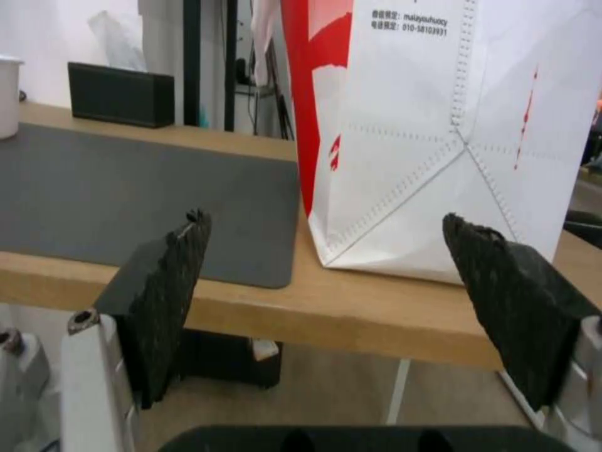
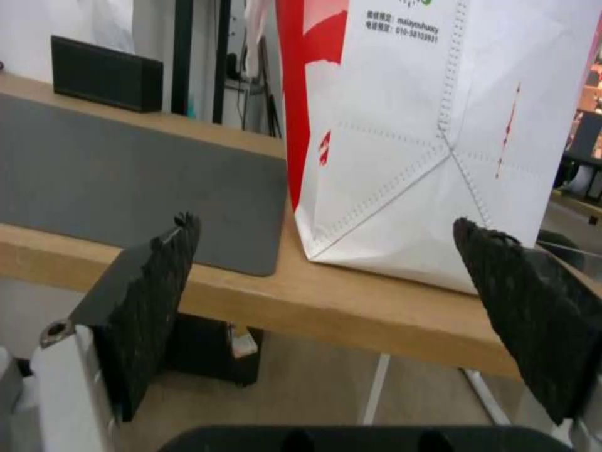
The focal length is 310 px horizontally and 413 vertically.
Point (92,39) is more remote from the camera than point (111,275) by 0.664 meters.
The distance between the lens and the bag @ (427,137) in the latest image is 0.250 meters.
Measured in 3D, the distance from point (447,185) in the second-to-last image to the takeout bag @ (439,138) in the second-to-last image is 0.029 meters.
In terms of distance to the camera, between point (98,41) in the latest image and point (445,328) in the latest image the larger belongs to point (98,41) in the latest image.
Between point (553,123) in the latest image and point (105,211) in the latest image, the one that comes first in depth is point (553,123) in the latest image.
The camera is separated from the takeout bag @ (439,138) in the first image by 0.243 meters.
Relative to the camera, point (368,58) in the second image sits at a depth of 0.248 meters.
